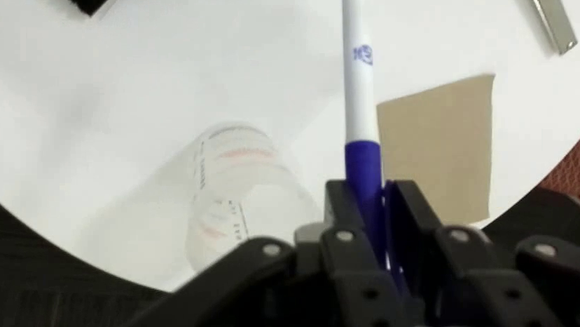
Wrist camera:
[request] What is the depth value of the point at (351, 125)?
[reply] ~17.4 centimetres.
[request] Depth of the point at (68, 163) from the viewer?
[reply] ~39.0 centimetres.
[request] Find out if the point at (298, 41) is farther than 90 centimetres from the camera
True or false?
[reply] False.
[request] is the point at (560, 114) further away than 26 centimetres from cam
True or false?
[reply] True.
[request] How far is the point at (40, 182) from me, looking through this camera?
[reply] ~39.1 centimetres.
[request] Which has the larger depth value, the point at (520, 156) or the point at (434, 72)?
[reply] The point at (520, 156).
[request] What's the distance between the point at (434, 72) and the point at (298, 41)?
[reply] ~12.4 centimetres.
[request] how far is it the point at (560, 114) to the point at (520, 156)
[reply] ~5.2 centimetres.
